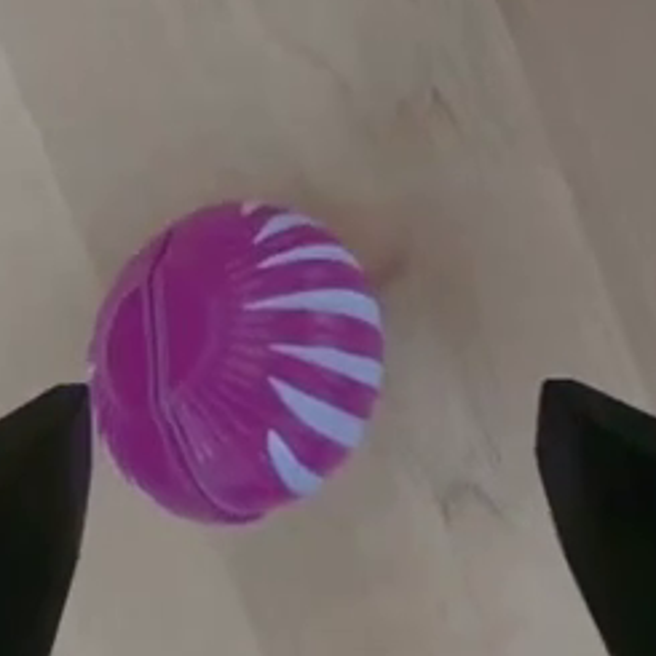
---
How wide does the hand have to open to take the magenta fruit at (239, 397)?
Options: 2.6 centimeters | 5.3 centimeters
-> 5.3 centimeters
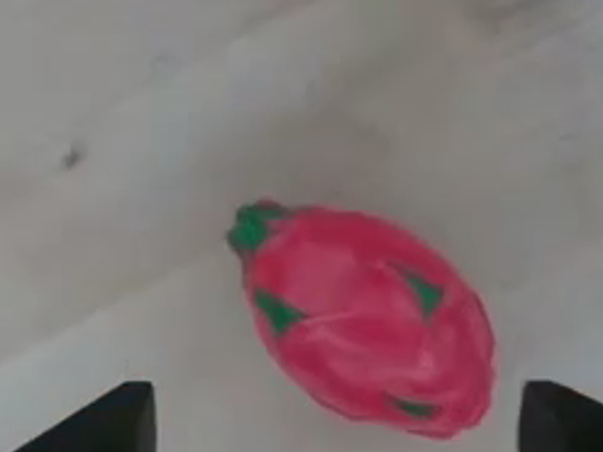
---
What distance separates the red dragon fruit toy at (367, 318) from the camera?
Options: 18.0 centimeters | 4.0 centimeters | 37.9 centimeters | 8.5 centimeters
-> 18.0 centimeters
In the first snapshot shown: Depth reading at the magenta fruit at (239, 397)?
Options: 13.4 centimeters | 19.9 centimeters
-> 13.4 centimeters
